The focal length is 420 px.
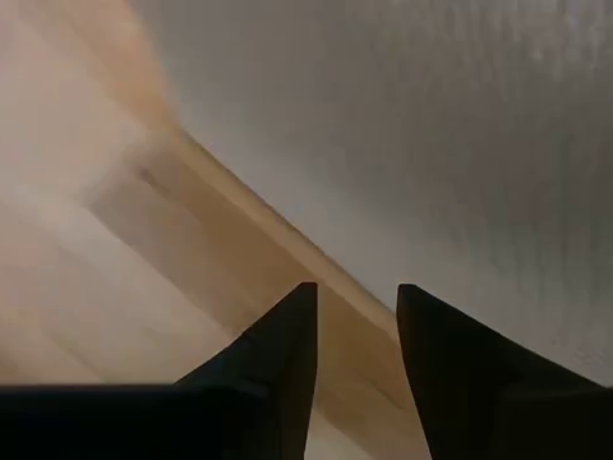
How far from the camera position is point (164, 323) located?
190 millimetres

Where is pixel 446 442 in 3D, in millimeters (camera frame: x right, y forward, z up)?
(26, 75, -40)

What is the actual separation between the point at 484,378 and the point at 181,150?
0.191 m

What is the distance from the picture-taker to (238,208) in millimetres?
213

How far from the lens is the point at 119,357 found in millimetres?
183

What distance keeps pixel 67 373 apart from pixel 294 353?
15.3 centimetres

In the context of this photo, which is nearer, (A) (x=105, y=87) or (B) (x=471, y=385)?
(B) (x=471, y=385)

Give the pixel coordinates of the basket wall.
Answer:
[529, 153]

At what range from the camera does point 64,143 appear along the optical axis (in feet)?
0.676

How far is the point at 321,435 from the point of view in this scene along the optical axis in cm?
18.8

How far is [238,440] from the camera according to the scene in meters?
0.038

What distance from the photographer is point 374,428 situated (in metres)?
0.192

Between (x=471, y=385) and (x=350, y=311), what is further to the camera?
(x=350, y=311)

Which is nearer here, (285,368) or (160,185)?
(285,368)

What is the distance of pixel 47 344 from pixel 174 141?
0.110 metres

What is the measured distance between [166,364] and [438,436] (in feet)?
0.458

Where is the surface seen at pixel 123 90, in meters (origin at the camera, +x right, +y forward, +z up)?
(-0.096, 0.220, 0.073)

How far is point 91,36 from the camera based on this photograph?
22.5 centimetres
